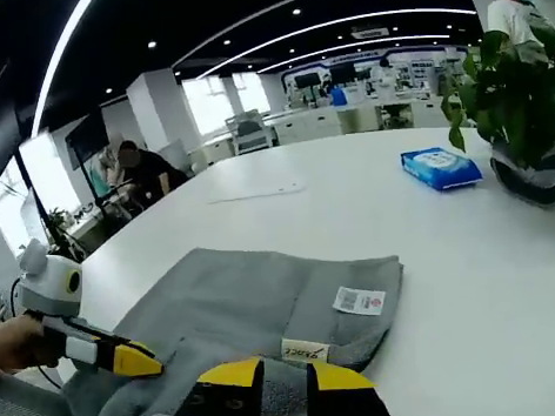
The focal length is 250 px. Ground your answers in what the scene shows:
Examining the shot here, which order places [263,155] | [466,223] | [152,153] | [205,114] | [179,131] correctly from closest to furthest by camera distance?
[466,223] < [263,155] < [152,153] < [179,131] < [205,114]

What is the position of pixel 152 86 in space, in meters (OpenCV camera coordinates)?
(-1.929, -1.977, 3.194)

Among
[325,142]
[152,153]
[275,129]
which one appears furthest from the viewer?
[275,129]

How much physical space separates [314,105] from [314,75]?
71.4 cm

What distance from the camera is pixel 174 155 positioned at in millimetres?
2365

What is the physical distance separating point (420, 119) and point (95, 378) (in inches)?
110.11

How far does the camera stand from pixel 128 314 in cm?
31.4

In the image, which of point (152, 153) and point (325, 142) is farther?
point (152, 153)

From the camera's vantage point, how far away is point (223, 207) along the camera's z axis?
0.62 m

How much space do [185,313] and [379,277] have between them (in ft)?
0.78

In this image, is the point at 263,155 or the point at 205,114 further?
the point at 205,114

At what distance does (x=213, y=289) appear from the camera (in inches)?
12.38

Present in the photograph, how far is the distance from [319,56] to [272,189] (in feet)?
20.67

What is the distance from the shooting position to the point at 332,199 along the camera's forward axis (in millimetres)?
465

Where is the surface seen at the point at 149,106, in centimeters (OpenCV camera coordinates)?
(-195.8, -165.1, 326.9)

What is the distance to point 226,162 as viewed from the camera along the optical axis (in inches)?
49.85

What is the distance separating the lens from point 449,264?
8.75 inches

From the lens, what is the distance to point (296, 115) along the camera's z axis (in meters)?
2.64

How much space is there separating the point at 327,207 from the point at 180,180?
1911 millimetres

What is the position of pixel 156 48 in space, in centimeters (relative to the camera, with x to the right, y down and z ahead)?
(-187.4, -261.0, 299.7)

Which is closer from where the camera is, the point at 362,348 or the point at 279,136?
the point at 362,348

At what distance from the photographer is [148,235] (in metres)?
0.64

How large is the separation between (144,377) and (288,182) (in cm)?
53.5
